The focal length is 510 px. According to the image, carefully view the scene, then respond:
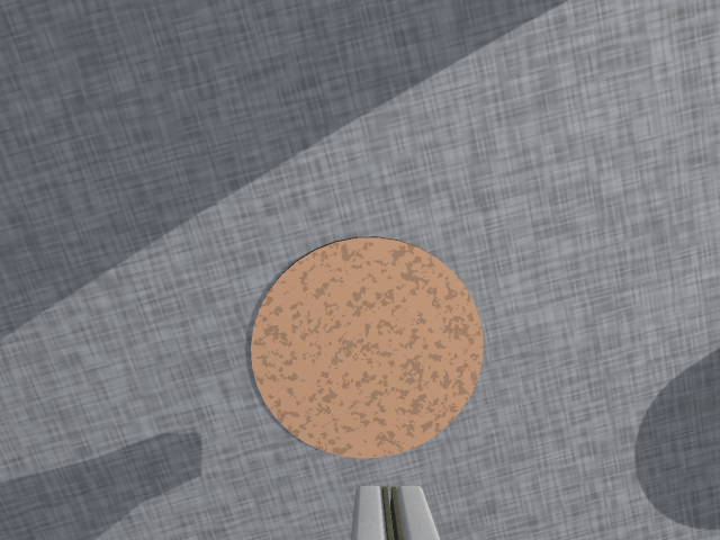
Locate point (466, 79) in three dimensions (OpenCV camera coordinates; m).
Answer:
(0.042, -0.075, 0.203)

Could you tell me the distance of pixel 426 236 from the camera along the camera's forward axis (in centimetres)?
21.5

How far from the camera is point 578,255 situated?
221 millimetres

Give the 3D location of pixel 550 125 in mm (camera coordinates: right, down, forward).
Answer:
(77, -59, 209)

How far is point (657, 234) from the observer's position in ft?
0.724

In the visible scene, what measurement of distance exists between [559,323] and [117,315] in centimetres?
19.0

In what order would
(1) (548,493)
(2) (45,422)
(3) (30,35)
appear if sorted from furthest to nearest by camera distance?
(1) (548,493) → (2) (45,422) → (3) (30,35)

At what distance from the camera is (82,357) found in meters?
0.218

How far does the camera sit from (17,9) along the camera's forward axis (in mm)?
190

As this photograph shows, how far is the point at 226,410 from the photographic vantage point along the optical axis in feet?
0.743

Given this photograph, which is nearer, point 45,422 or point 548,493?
point 45,422

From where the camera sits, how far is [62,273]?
0.210 m

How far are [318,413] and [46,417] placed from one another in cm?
11.8

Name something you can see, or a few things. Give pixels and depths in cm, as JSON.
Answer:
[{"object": "coaster", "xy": [367, 347], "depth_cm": 22.0}]

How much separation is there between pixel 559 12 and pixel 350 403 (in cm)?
18.0

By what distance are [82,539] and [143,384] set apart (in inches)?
3.24

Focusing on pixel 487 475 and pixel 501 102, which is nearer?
pixel 501 102

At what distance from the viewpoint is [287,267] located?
0.215 meters
